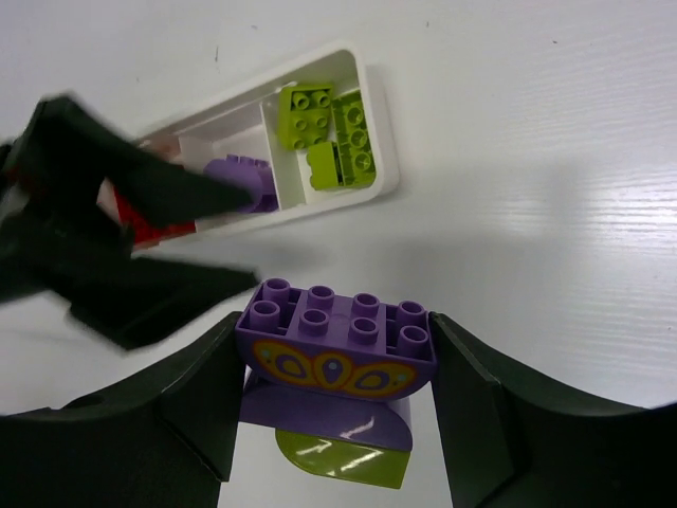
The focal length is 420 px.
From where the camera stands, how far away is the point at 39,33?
0.479 meters

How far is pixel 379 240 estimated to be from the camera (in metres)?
0.315

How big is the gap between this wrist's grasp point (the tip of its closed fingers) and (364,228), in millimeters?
177

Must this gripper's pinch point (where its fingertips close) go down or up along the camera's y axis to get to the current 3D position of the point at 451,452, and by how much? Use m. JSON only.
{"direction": "down", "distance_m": 0.032}

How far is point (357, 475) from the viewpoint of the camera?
14.5 centimetres

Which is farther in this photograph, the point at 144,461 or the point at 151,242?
the point at 151,242

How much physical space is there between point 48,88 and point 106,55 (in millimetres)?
111

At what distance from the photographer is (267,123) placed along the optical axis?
0.996 ft

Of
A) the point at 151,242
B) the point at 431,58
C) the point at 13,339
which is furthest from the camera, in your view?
the point at 13,339

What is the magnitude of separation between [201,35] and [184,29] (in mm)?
23

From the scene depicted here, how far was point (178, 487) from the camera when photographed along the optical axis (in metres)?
0.081

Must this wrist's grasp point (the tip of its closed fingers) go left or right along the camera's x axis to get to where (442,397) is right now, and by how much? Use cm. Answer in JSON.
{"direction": "right", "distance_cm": 3.1}

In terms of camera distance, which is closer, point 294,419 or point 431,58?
point 294,419

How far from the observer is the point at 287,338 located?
0.401 ft

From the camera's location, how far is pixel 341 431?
13.6 cm

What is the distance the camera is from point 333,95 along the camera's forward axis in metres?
0.295

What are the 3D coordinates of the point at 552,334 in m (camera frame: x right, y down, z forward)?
(0.134, 0.049, 0.268)

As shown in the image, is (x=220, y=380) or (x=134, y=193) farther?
(x=134, y=193)

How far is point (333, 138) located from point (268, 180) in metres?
0.060

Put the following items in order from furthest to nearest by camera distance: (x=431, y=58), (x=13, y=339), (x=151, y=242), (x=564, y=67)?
(x=13, y=339)
(x=151, y=242)
(x=431, y=58)
(x=564, y=67)

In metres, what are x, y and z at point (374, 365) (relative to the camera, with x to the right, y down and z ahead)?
(0.009, 0.032, 0.124)

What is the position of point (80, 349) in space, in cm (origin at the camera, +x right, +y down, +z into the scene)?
(-32.8, 11.2, 51.0)

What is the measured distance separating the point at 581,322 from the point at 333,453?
19.4 cm

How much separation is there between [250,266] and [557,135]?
0.261 metres

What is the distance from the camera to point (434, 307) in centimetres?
30.1

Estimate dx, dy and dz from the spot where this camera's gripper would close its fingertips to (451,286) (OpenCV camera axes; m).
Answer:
(0.077, -0.002, 0.145)

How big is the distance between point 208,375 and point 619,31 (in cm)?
28.1
